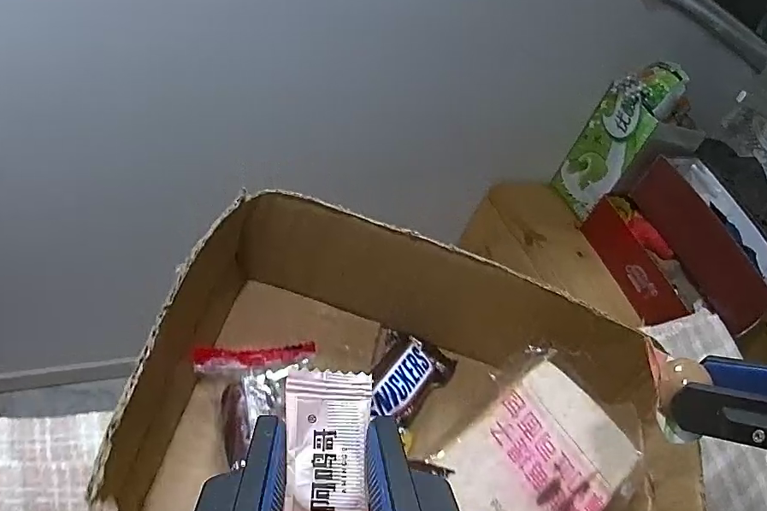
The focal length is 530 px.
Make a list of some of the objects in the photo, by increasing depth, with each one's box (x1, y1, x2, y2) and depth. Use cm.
red clear snack packet: [192, 341, 316, 378]; 22.9 cm
red box: [580, 197, 690, 325]; 72.7 cm
green milk carton: [551, 62, 688, 220]; 74.6 cm

